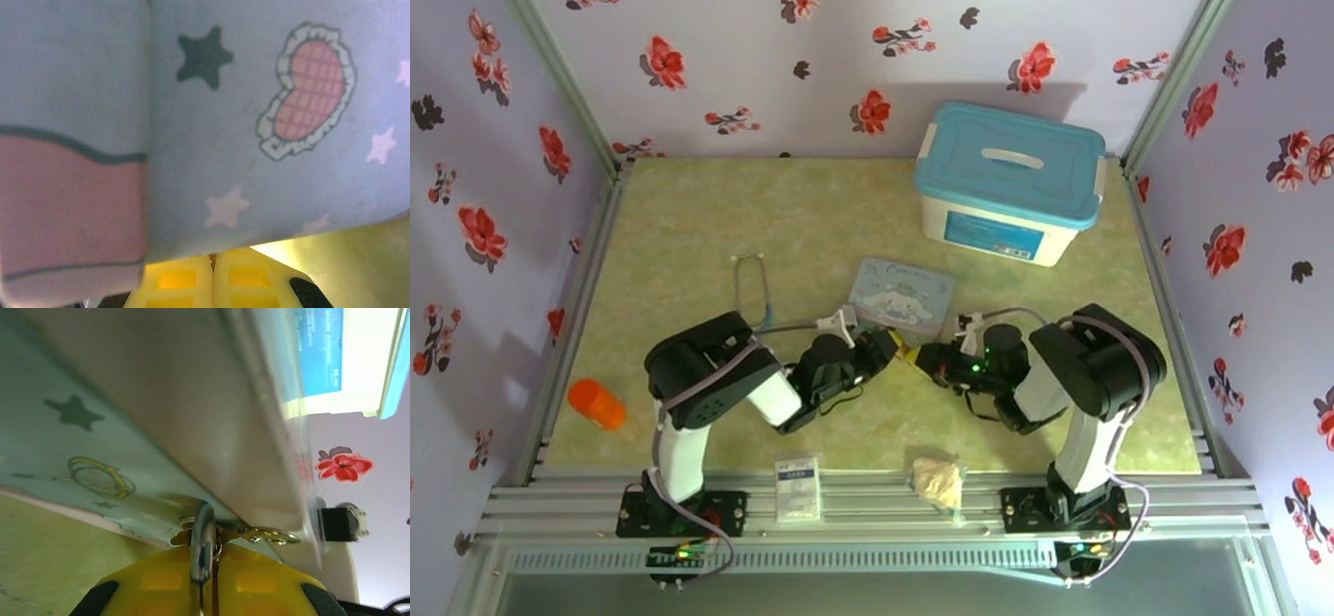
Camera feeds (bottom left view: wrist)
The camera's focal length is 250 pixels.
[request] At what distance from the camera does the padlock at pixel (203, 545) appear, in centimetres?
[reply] 7.1 cm
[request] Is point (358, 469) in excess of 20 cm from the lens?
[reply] Yep
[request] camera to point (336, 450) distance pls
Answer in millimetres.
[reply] 611 mm
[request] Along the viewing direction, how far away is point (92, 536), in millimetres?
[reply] 92 mm
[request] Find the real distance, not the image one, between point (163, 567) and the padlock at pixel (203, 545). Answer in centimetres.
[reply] 1.3 cm
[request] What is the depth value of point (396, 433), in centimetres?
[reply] 56.7 cm
